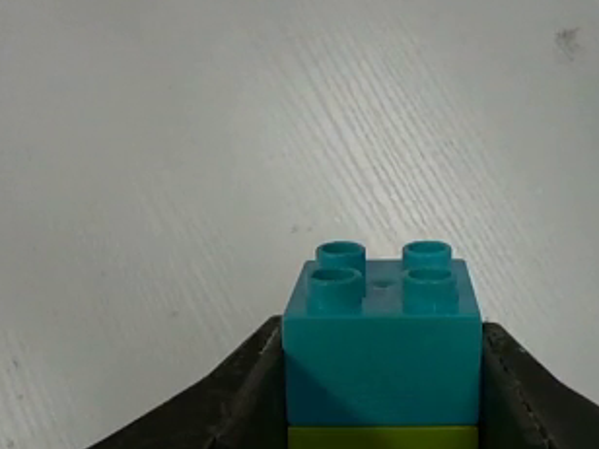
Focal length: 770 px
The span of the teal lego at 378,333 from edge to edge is 32 millimetres.
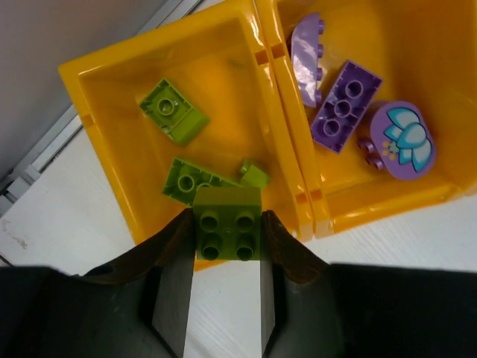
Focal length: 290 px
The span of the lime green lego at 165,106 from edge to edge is 30 millimetres.
